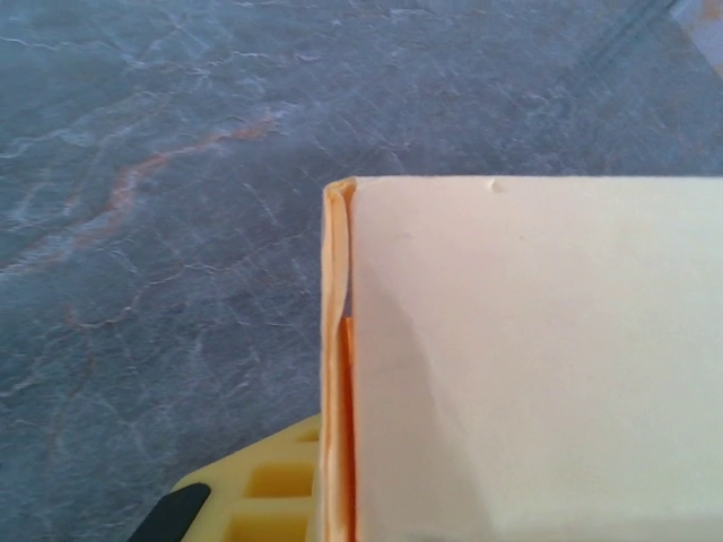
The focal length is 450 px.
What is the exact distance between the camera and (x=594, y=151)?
317mm

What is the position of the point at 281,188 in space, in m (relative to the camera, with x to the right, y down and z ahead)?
(-0.032, -0.036, 0.190)

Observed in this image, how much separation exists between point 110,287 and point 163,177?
1.91 inches

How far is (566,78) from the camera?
350 mm

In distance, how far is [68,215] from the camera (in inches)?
5.86

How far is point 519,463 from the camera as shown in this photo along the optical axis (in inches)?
1.65

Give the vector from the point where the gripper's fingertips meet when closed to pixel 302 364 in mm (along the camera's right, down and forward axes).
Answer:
(-20, -2, 66)

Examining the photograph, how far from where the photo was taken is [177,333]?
0.147 m

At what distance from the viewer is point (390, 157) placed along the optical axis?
8.89 inches

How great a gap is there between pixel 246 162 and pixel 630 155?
30.0cm

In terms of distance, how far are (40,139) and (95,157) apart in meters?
0.018

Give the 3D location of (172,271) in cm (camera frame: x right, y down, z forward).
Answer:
(-6.4, 0.0, 15.5)

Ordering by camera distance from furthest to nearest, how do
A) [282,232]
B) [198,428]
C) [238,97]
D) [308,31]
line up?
1. [308,31]
2. [238,97]
3. [282,232]
4. [198,428]

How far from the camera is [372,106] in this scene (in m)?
0.238

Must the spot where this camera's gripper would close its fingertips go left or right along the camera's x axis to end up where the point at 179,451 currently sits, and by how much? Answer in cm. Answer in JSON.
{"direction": "left", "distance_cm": 5.4}

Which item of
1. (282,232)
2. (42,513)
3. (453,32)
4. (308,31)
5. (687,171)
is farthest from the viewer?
(687,171)

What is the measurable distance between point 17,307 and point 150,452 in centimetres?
5.9

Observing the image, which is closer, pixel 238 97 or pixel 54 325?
pixel 54 325

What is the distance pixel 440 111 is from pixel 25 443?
0.244 metres

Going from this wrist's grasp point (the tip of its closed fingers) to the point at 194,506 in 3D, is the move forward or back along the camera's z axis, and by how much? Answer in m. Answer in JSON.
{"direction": "back", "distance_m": 0.036}

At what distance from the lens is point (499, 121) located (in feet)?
0.928

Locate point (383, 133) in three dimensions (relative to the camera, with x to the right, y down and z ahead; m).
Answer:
(0.014, -0.072, 0.232)

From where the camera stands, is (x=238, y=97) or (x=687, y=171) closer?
(x=238, y=97)

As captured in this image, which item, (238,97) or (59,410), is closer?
(59,410)

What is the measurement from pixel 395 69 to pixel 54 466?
0.248 meters

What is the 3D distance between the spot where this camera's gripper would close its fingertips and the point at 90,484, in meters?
0.082

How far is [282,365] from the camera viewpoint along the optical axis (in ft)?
0.513
